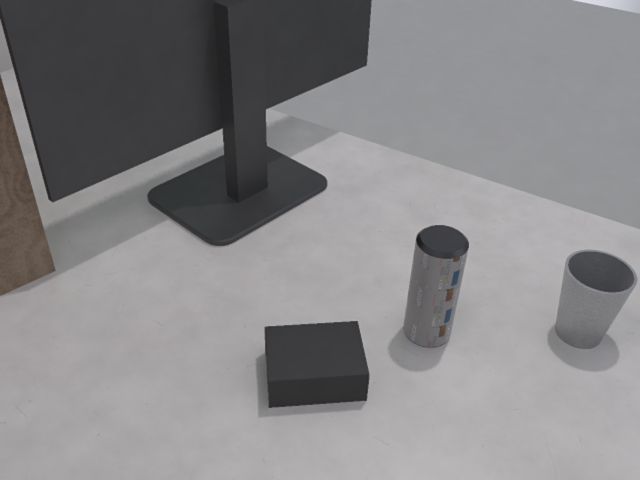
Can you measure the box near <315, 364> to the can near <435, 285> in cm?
Roughly 14.4 cm in a straight line.
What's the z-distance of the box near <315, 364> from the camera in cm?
Around 65.8 cm.
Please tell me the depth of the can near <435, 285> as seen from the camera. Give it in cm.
Depth: 67.5 cm.
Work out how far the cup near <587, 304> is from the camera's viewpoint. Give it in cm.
Maybe 69.3 cm.
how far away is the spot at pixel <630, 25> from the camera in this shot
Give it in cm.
That's 426.4 cm.
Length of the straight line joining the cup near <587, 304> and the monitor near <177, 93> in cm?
My estimate is 51.7 cm.
